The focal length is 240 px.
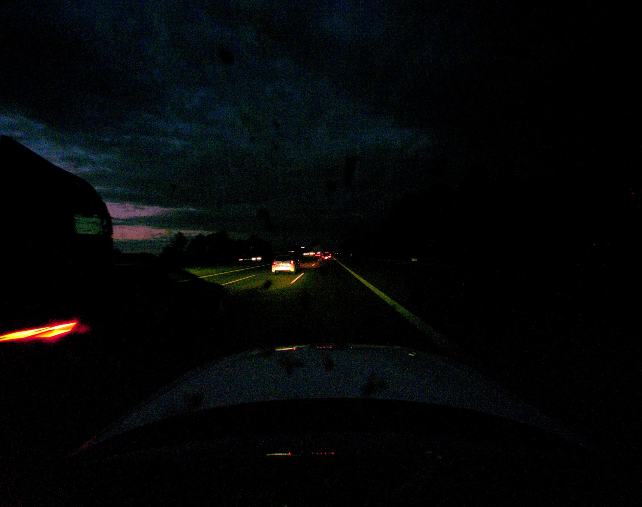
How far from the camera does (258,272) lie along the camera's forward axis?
21094 mm

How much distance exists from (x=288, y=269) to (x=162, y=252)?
151 feet

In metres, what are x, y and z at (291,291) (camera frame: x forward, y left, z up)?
(9.77, 1.37, -1.58)

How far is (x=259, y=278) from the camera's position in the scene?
1572 cm

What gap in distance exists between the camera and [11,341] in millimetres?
1854

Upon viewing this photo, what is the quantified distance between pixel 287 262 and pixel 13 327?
47.8 feet

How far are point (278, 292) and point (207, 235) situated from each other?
216 feet

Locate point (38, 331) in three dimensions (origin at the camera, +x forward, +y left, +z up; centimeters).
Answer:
(205, 245, -67)

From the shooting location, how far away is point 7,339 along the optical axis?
182cm

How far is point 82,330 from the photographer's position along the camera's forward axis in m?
2.36

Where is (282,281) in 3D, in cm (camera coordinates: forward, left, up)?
(1365, 245, -165)

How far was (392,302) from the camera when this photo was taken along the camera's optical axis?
24.0 ft

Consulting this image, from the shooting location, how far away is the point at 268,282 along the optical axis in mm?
13297

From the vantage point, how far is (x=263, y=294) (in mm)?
9268

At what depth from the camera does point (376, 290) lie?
975cm

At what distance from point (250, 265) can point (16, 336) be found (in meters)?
29.2
